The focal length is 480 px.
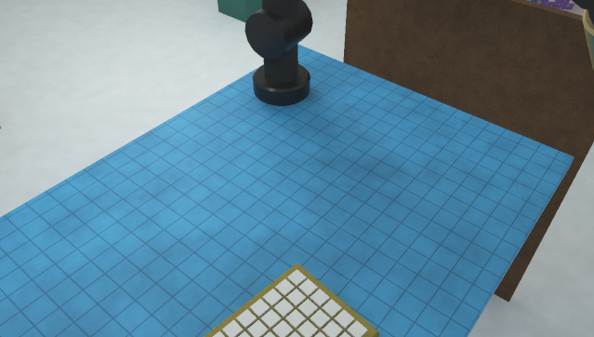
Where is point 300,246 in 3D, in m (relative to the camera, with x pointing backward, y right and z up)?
(-0.621, 0.005, -0.101)

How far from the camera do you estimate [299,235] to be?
0.633 meters

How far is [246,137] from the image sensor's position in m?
0.788

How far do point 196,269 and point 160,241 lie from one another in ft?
0.228

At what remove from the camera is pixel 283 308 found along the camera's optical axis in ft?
1.754

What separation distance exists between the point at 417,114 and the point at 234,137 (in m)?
0.318

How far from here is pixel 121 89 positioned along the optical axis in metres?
2.066

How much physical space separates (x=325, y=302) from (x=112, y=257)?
0.907 ft

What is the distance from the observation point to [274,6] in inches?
29.40

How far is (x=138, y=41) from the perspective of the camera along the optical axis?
7.804ft

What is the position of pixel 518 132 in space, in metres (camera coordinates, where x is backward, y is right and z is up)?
(-0.997, 0.467, 0.075)

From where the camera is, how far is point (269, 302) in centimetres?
54.1

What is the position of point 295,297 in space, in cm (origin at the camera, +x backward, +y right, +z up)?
(-54.5, -0.2, -14.7)

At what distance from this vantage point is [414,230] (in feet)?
2.090

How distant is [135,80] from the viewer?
2.119 metres
